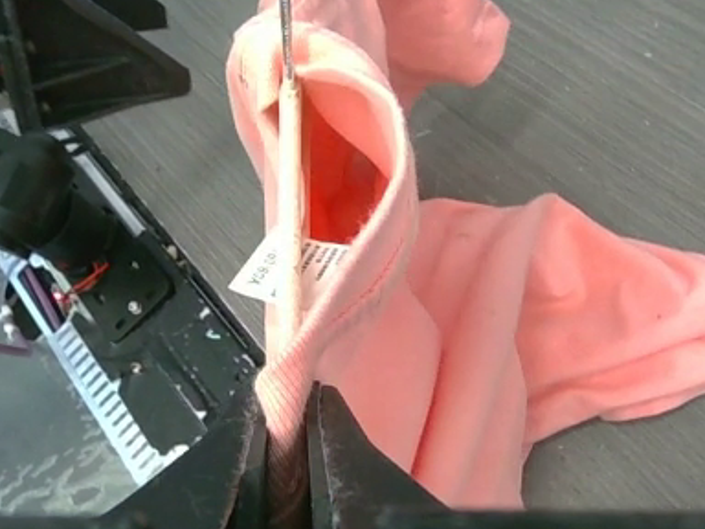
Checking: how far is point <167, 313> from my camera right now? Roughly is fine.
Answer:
Its depth is about 57 centimetres.
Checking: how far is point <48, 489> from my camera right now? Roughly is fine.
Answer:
Its depth is about 54 centimetres.
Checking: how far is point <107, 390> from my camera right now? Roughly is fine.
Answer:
Its depth is about 56 centimetres.
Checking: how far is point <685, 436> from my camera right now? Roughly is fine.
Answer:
Its depth is about 43 centimetres.
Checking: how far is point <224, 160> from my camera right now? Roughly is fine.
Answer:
Its depth is about 61 centimetres.
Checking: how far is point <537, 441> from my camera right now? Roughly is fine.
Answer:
Its depth is about 45 centimetres.
